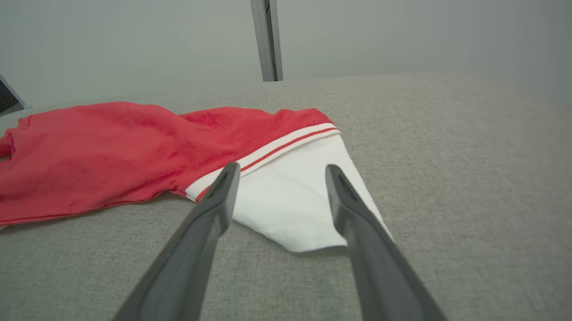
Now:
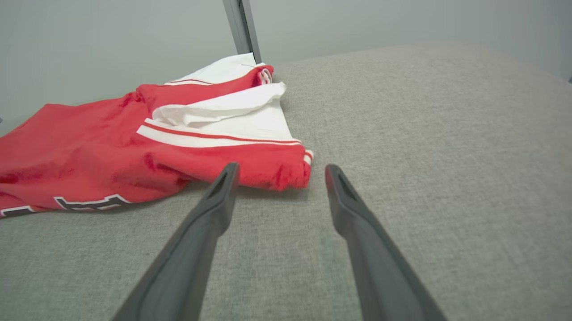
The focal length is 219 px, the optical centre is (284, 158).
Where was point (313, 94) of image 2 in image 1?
[340, 117]
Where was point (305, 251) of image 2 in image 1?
[333, 277]
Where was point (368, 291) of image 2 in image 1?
on the gripper
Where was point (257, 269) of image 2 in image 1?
[286, 290]
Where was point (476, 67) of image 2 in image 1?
[501, 104]
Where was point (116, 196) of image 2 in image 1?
moved
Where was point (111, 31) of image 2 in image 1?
[141, 31]
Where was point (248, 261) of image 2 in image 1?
[277, 281]
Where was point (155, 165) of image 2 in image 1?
moved
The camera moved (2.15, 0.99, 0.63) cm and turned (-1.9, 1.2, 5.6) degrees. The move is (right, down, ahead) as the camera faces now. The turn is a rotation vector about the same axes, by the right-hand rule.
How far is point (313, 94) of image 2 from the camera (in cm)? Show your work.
Match in image 1: (340, 117)
Lens distortion: small
Without the rotation = (340, 117) rotated by (1.9, -1.2, -5.6) degrees = (331, 105)
Disparity in x = 331 - 313 = 18 px
Pixels from centre = 331 - 284 = 47 px
Depth = (focal length · move right - pixels from centre · move ahead) / disparity = (219 · 2.15 - 47 · 0.63) / 18 = (470.85 - 29.61) / 18 = 441.24 / 18 = 24.5 cm
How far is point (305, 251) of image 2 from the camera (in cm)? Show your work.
Match in image 1: (333, 277)
Lens distortion: small
Without the rotation = (333, 277) rotated by (1.9, -1.2, -5.6) degrees = (338, 262)
Disparity in x = 338 - 305 = 33 px
Pixels from centre = 338 - 284 = 54 px
Depth = (focal length · move right - pixels from centre · move ahead) / disparity = (219 · 2.15 - 54 · 0.63) / 33 = (470.85 - 34.02) / 33 = 436.83 / 33 = 13.2 cm
